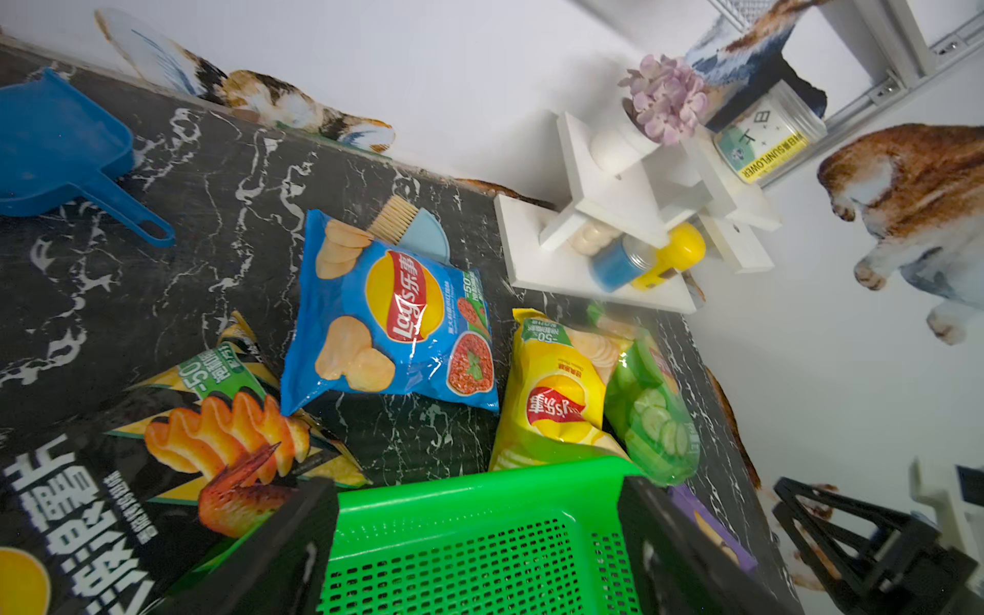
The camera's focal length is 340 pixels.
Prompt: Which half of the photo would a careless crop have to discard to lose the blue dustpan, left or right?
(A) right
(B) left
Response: B

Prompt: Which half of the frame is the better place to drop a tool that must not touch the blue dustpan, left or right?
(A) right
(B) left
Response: A

